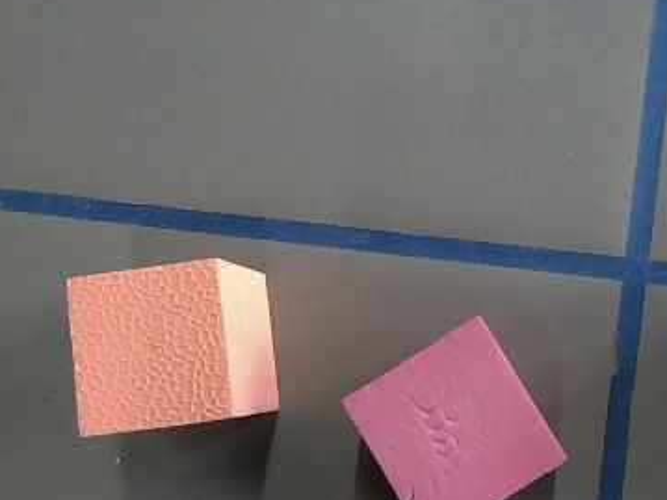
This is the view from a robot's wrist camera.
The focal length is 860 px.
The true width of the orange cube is 3 in.
